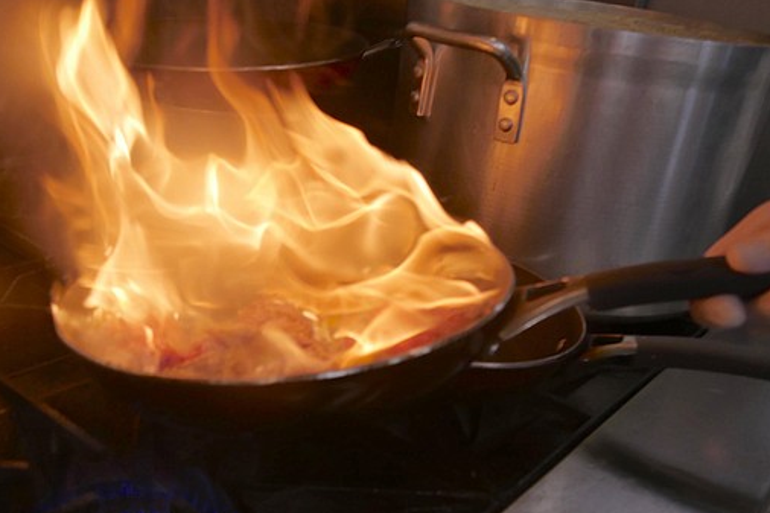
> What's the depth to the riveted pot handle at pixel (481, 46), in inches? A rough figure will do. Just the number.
42
